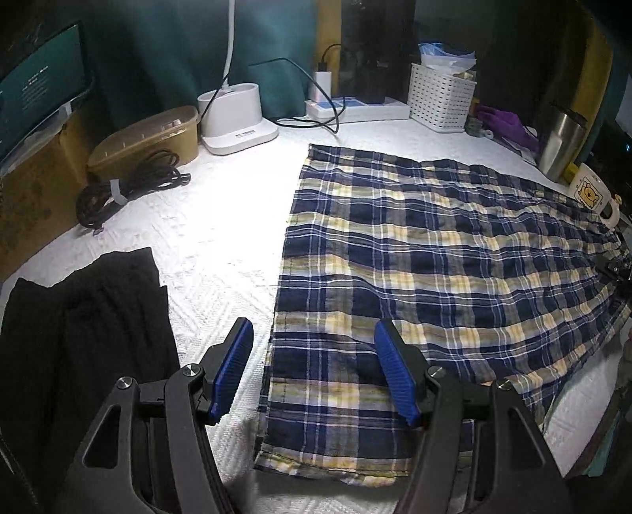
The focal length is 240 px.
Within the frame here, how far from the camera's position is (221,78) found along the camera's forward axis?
254 mm

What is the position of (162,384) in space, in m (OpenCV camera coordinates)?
(-0.056, 0.046, 0.068)

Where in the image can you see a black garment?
[79, 336]

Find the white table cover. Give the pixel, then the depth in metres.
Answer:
(205, 245), 0.185 metres

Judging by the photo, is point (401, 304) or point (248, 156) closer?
point (401, 304)

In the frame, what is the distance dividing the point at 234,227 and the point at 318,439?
0.171 metres

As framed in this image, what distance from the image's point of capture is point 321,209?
196 millimetres

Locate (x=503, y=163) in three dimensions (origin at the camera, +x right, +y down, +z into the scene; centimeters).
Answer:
(33.4, -17.2, 30.1)

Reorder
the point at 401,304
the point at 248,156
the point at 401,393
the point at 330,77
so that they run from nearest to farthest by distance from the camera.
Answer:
1. the point at 401,393
2. the point at 401,304
3. the point at 248,156
4. the point at 330,77

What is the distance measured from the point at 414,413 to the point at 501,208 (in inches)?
9.41

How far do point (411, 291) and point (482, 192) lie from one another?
0.164 m

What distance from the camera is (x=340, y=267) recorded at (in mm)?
167

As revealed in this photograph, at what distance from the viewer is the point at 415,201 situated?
200 millimetres

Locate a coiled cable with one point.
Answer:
(130, 186)

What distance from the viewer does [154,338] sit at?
0.421 feet

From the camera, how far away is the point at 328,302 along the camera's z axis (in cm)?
15.2

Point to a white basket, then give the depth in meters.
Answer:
(442,95), 0.288 meters

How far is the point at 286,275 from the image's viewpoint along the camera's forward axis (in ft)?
0.538

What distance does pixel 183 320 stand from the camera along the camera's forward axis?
146 mm

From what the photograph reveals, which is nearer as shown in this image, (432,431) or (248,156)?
(432,431)

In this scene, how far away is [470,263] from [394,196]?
89mm

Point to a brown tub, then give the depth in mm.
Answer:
(150, 135), 214 mm
